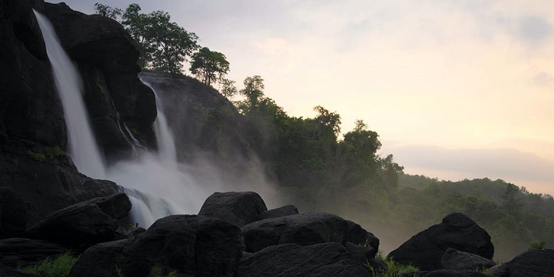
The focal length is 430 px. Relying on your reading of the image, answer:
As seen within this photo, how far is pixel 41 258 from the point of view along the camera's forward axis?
424 inches

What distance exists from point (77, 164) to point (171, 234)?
61.5 ft

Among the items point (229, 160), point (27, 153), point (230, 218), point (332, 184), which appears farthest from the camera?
point (332, 184)

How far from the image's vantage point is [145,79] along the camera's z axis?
5056cm

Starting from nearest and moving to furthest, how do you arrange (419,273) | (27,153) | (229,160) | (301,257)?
(301,257)
(419,273)
(27,153)
(229,160)

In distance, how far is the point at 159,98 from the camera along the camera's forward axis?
48.6 meters

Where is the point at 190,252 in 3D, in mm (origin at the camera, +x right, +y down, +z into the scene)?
(-1895, 2517, 9445)

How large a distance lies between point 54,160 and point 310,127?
55.6 m

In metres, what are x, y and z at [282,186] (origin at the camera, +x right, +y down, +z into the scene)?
(0.76, 6.96, 61.66)

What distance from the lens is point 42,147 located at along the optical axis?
68.6 feet

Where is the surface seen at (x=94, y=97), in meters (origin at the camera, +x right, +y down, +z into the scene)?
(-12.67, -2.83, 29.81)

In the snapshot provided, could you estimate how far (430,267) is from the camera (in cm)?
1681

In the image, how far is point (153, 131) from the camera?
38.8 m

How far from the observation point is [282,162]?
206ft

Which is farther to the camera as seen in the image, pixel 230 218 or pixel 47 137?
pixel 47 137

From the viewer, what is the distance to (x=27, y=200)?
18.1m

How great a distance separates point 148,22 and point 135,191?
42.8 metres

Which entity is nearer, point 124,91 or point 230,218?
point 230,218

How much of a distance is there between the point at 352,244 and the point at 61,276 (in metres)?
8.69

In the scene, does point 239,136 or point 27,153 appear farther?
point 239,136

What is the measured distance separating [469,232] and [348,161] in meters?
57.0

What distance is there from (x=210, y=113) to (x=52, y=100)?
94.2ft

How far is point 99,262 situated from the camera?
9352mm
